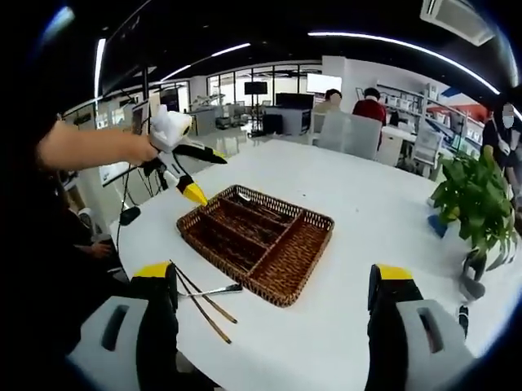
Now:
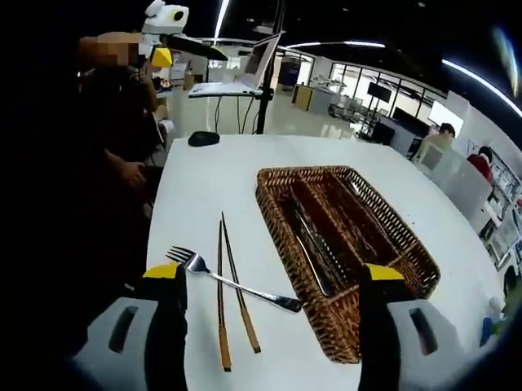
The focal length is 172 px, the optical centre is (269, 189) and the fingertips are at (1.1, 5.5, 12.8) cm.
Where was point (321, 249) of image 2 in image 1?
[237, 250]
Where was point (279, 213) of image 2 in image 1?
[199, 243]
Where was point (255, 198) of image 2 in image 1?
[183, 240]
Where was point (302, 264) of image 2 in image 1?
[224, 263]
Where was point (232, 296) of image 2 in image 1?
[202, 300]
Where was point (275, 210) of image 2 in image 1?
[196, 242]
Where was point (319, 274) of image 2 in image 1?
[243, 264]
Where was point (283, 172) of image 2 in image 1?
[191, 215]
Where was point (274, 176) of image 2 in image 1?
[187, 220]
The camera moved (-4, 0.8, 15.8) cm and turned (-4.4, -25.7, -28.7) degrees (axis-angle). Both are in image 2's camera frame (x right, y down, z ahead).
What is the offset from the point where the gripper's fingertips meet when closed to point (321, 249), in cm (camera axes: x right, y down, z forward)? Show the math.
Match in image 1: (237, 250)
Lens distortion: too large to triangulate
Depth ≈ 25.2 cm
Right of the camera ≈ 8.2 cm
Down from the camera ≈ 9.5 cm
From the fingertips = (right, down, depth) − fingertips = (8.2, 9.5, 25.2) − (1.1, 5.5, 12.8) = (7.1, 4.0, 12.4) cm
Between the fingers? no
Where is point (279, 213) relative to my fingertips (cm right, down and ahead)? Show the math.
Match in image 1: (199, 243)
Lens distortion: too large to triangulate
Depth ≈ 24.2 cm
Right of the camera = (x − centre x) × depth ÷ focal length = (279 − 269) × 24.2 ÷ 172 = 1.4 cm
Down from the camera = (y − centre y) × depth ÷ focal length = (213 − 189) × 24.2 ÷ 172 = 3.4 cm
From the fingertips = (right, down, depth) − fingertips = (1.4, 3.4, 24.2) − (1.1, 5.5, 12.8) = (0.3, -2.1, 11.4) cm
Between the fingers? no
